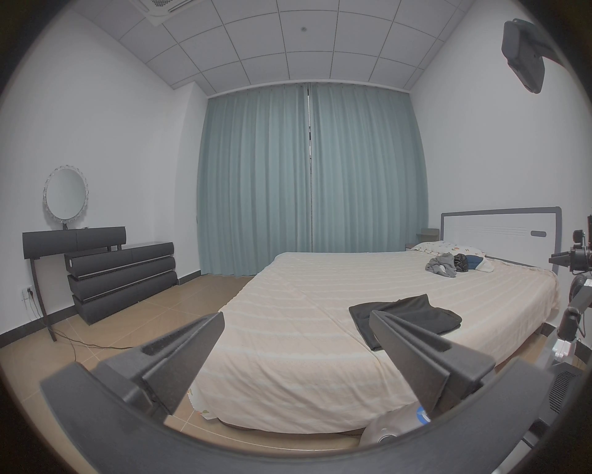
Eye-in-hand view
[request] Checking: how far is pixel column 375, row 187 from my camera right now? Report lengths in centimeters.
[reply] 186.2 cm
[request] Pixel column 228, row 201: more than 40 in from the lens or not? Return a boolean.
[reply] true
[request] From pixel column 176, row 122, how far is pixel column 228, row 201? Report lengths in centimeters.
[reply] 139.3 cm
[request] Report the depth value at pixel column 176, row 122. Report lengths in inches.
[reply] 61.7 in
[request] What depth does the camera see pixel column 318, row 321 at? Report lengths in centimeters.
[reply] 45.8 cm
